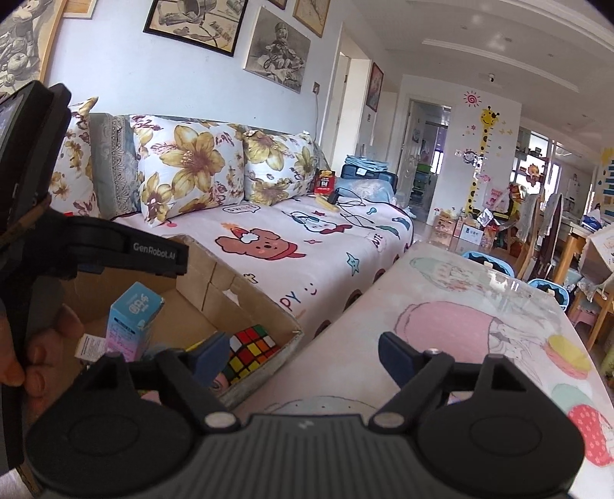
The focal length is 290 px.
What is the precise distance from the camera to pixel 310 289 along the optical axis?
61.9cm

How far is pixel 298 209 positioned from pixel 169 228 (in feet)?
2.12

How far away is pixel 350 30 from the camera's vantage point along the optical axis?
1744 mm

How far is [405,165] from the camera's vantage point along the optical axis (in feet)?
12.59

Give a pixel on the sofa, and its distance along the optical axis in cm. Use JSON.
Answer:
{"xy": [326, 246], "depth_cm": 88.8}

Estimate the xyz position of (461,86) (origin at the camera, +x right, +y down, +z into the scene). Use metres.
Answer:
(2.079, -2.455, 2.843)

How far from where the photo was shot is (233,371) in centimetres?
24.1

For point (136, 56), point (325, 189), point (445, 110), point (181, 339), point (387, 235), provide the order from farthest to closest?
point (445, 110) → point (325, 189) → point (387, 235) → point (136, 56) → point (181, 339)

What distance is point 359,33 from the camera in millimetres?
1865

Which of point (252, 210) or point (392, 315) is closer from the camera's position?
point (392, 315)

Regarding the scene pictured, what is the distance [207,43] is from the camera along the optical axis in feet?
2.91

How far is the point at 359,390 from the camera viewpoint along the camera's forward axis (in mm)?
265

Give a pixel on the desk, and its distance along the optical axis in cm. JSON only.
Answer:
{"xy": [441, 326], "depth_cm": 40.3}

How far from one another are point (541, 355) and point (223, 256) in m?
0.73

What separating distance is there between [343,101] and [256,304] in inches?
108.21

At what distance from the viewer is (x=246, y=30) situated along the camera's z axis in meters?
1.00

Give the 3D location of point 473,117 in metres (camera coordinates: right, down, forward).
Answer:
(2.214, -2.007, 2.917)

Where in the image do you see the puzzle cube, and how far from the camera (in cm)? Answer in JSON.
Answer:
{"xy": [251, 351], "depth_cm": 25.3}

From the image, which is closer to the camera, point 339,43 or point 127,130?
point 127,130

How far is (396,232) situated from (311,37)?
54.81 inches
